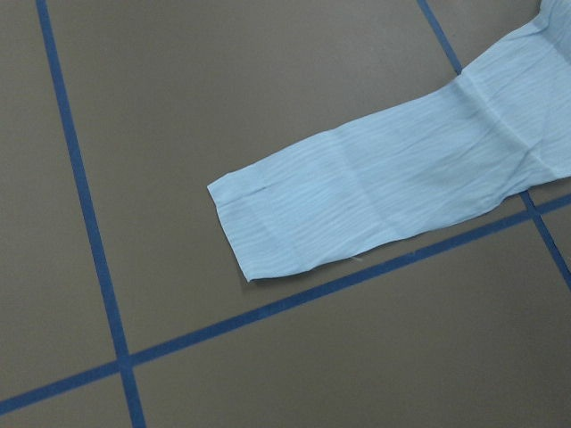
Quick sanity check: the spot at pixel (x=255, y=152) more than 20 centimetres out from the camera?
Yes.

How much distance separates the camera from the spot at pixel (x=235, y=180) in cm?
38.9 centimetres.

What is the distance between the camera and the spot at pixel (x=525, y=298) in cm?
38.0 centimetres.

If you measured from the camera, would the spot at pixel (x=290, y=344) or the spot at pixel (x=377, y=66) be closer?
The spot at pixel (x=290, y=344).

